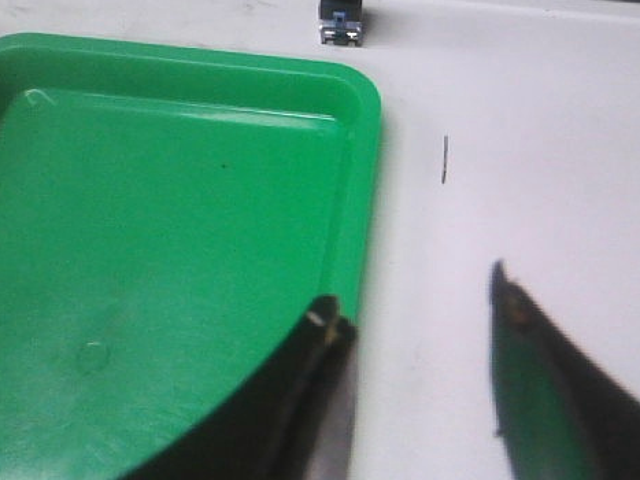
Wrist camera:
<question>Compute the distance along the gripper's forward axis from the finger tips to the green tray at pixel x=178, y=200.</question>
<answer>In the gripper's forward direction, the gap from the tips to the green tray at pixel x=178, y=200 measures 0.268 m.</answer>
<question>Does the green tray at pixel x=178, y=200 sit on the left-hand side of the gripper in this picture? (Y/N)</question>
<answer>Y</answer>
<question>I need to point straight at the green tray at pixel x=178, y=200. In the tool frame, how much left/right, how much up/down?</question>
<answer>The in-plane displacement from the gripper axis to the green tray at pixel x=178, y=200 amounts to 0.141 m left and 0.095 m down.</answer>
